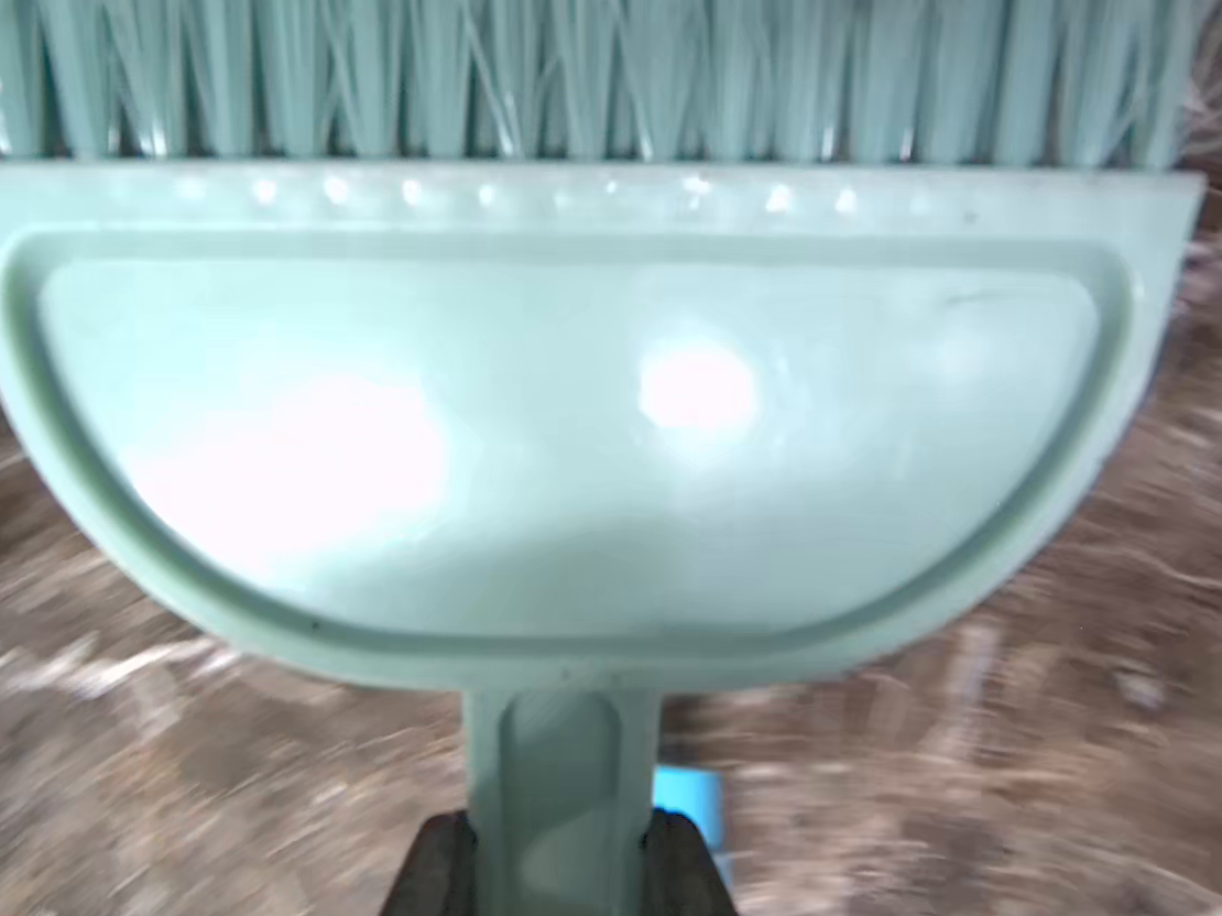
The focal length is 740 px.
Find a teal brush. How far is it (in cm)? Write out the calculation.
Location: (569, 279)
Opposite edges: (2, 400), (1137, 400)
Size in pixels = 1137 - 2 = 1135 px
Physical size ~ 11.6 cm
Depth = focal length * physical size / size in pixels = 740 * 11.6 / 1135 = 7.6 cm
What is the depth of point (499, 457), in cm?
7.7
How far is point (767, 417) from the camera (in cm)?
7.6
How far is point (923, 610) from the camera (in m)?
0.08
